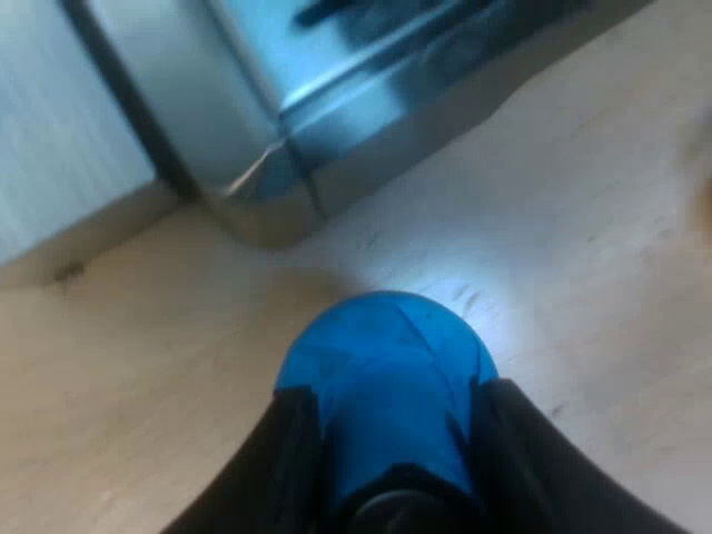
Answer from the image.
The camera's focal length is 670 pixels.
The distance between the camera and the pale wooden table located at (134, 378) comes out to twenty-one centimetres.
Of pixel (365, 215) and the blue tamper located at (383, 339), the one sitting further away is pixel (365, 215).
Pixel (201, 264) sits twenty-one centimetres from the camera.
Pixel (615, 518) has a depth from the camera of seven centimetres.
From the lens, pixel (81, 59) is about fifteen centimetres away.
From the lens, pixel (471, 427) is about ten centimetres away.
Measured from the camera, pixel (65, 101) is fifteen centimetres away.
